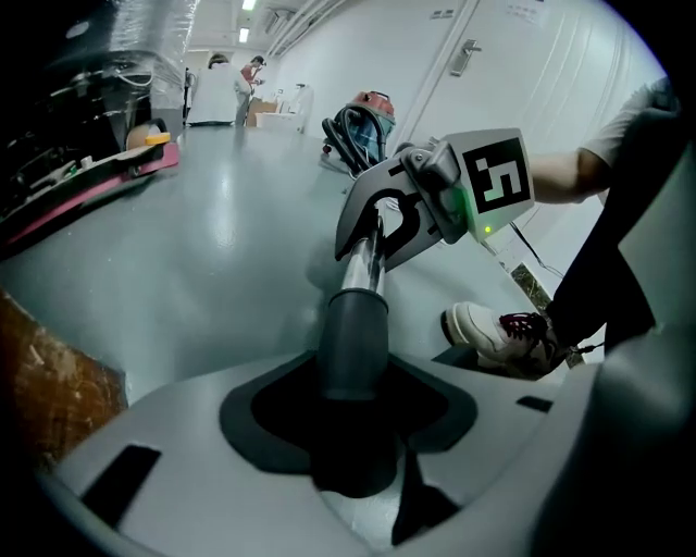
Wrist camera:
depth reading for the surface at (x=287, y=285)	194mm.
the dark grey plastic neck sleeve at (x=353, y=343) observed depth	94mm.
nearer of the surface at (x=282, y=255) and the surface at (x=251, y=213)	The surface at (x=282, y=255).
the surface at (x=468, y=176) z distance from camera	100mm.
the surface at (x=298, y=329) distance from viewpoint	163mm.
